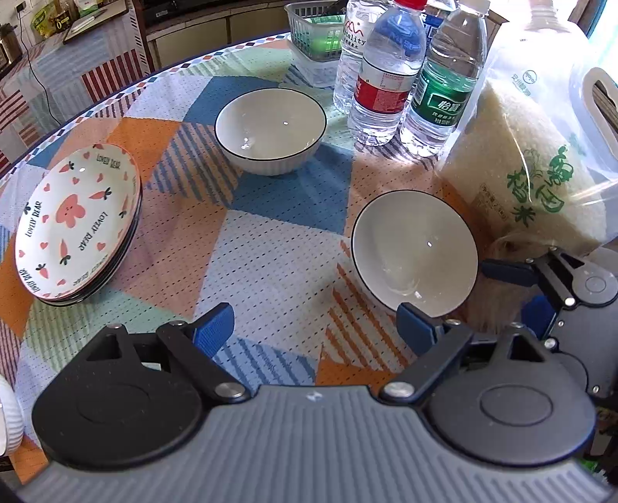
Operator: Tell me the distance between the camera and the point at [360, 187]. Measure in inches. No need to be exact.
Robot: Around 13 inches
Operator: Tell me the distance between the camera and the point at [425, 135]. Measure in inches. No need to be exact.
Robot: Around 13 inches
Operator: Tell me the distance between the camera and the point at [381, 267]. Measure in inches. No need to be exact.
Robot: Around 10 inches
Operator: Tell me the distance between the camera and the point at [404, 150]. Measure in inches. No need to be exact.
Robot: Around 14 inches
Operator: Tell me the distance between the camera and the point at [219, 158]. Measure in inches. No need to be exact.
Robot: Around 13 inches
